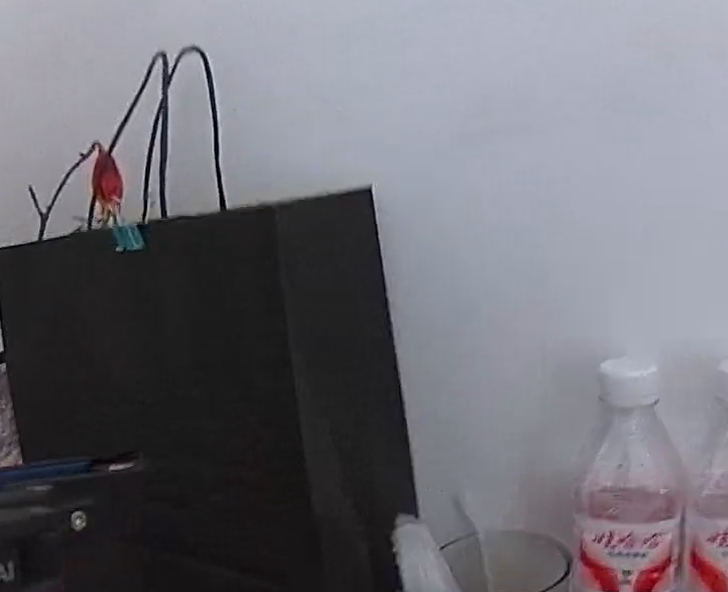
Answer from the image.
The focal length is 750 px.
Who is nearer to the camera, the spot at pixel 634,448 or the spot at pixel 420,87?
spot at pixel 634,448

How much more distant than the spot at pixel 706,411 is the spot at pixel 456,466? Measure in cm. Digits only.
8.1

Would you say the spot at pixel 469,126 lies more than 70 centimetres from where the camera is?
No

